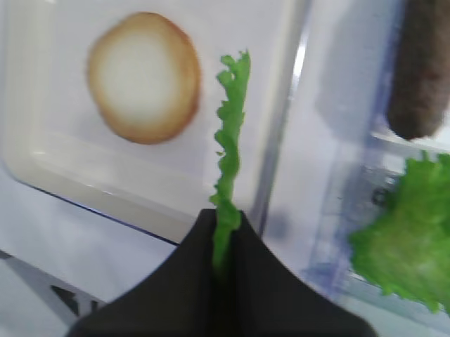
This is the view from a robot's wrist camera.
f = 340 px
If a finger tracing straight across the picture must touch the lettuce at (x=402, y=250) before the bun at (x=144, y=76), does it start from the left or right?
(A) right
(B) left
A
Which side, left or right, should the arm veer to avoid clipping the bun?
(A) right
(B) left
A
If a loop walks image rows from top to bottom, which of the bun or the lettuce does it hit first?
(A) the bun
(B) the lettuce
A
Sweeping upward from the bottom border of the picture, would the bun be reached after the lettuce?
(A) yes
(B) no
A
